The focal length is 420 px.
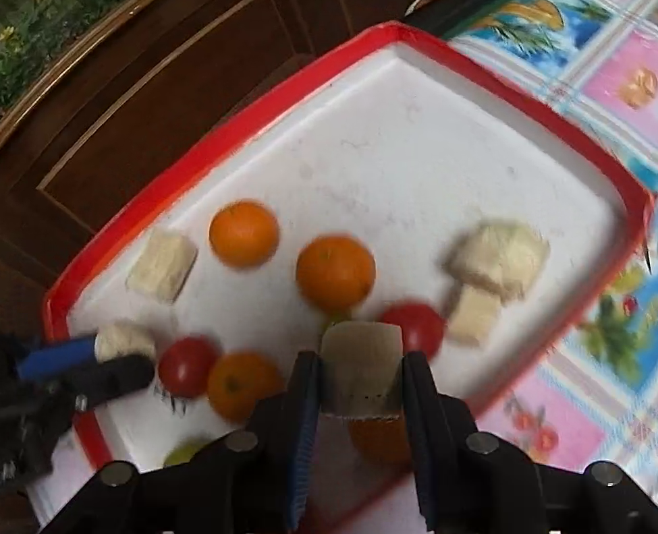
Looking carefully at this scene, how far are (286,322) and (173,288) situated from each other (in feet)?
0.214

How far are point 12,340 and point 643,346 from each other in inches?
11.87

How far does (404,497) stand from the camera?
6.17 inches

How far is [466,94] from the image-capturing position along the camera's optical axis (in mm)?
225

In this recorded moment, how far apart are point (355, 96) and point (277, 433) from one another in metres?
0.223

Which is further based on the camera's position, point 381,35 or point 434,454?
point 381,35

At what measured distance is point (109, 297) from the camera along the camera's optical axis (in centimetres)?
23.7

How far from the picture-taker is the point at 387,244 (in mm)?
203

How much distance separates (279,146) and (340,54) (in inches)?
2.76

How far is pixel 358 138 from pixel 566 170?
12.1 cm

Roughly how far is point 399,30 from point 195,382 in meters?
0.236

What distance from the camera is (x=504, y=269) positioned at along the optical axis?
15.3 centimetres

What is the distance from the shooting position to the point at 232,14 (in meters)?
0.772

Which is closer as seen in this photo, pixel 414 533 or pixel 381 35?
pixel 414 533

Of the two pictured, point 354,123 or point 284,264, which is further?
point 354,123

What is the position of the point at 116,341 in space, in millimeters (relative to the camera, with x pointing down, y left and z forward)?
(32, 92, 161)

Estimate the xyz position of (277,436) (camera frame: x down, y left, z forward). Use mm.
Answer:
(36, 11, 82)

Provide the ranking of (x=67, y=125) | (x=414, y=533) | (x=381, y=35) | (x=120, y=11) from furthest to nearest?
(x=67, y=125)
(x=120, y=11)
(x=381, y=35)
(x=414, y=533)

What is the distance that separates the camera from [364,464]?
0.538 feet

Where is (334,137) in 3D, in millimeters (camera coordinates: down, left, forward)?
(-77, -3, 240)

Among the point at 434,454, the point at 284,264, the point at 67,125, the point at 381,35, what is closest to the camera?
the point at 434,454

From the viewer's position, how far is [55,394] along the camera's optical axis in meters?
0.121

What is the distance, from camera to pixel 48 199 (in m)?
0.723
